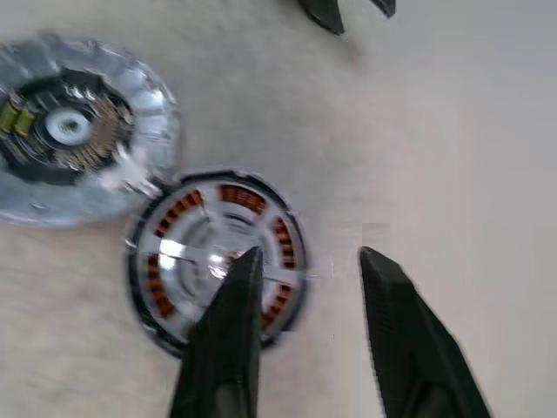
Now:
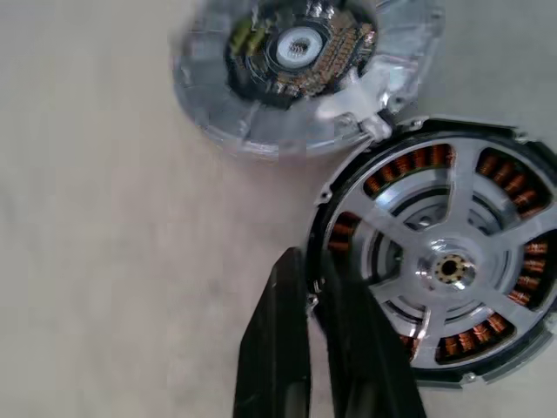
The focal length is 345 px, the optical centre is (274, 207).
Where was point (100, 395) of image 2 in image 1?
out of view
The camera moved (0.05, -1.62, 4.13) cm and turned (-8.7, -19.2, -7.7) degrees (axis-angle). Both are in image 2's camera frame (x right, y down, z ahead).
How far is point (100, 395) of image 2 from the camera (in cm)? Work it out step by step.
In image 1: out of view, so can't triangulate
Depth ≈ 11.4 cm
